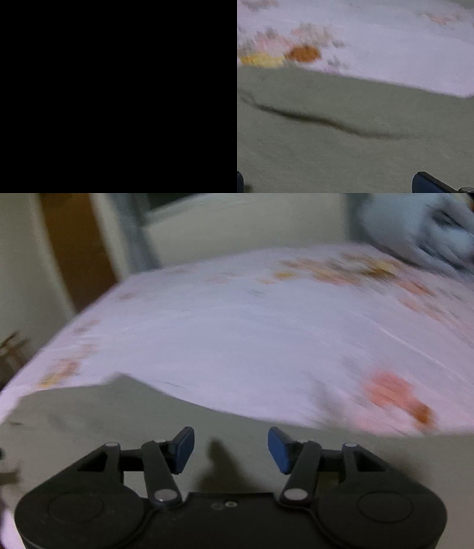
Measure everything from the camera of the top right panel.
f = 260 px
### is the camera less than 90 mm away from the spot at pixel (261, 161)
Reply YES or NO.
NO

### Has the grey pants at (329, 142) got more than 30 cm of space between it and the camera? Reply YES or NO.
NO

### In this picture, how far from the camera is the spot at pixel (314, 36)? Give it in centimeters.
45.9 cm

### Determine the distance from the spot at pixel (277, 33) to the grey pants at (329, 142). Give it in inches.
12.0 in

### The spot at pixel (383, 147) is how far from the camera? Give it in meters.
0.216 m

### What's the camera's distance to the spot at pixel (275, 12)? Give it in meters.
0.552 m

